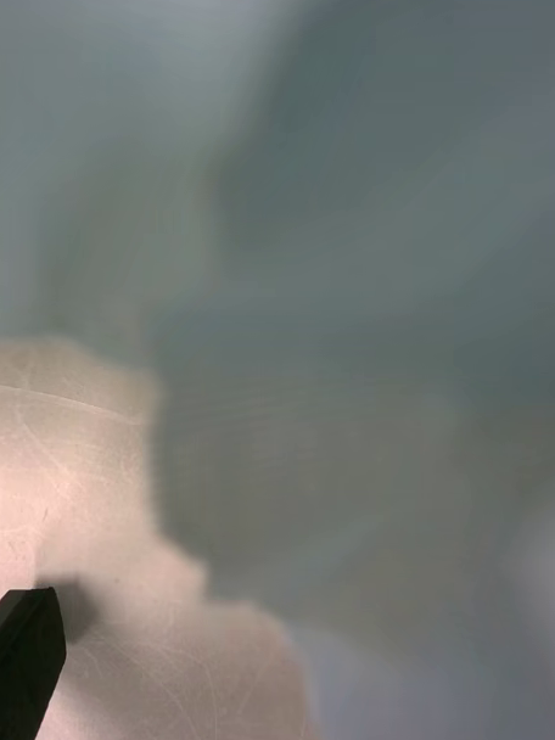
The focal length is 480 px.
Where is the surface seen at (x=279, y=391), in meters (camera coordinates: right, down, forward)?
(0.000, 0.004, 0.100)

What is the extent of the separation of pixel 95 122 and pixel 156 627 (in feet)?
0.354

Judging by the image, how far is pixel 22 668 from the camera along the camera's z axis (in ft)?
0.285

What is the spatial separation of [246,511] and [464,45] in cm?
10.4

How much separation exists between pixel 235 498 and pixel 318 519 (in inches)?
0.73

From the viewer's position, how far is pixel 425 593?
106 millimetres

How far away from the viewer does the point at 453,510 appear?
10.4cm

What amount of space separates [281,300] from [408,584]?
69 mm

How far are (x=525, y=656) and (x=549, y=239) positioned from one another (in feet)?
0.306

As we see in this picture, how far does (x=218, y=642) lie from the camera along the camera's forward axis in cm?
10.7

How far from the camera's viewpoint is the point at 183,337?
9.8cm

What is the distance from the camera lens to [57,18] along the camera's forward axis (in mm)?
90

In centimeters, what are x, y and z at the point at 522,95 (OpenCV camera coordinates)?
(4.8, -5.4, 9.3)

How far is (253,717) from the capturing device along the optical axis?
11.0 cm

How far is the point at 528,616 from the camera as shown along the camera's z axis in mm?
107

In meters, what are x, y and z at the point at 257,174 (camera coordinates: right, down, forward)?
(-0.004, -0.039, 0.094)

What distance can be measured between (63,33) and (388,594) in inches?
5.26

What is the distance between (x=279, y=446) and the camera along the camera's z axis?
101mm
